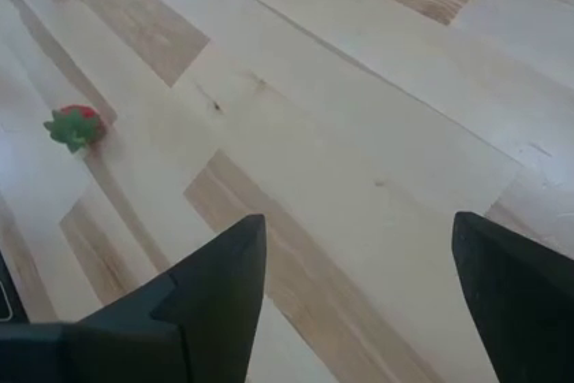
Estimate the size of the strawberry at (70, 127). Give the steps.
Actual size: about 3.7 cm
Endpoints: (51, 137), (98, 114)
Size in pixels = sqrt((98 - 51)^2 + (137 - 114)^2) = 52 px
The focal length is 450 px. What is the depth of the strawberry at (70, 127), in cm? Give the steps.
Depth = focal length * actual size / size in pixels = 450 * 3.7 / 52 = 32.0 cm
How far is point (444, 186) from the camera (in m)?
0.22
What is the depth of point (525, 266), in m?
0.07
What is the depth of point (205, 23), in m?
0.34
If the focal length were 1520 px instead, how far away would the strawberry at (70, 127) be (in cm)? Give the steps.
Depth = focal length * actual size / size in pixels = 1520 * 3.7 / 52 = 108.2 cm
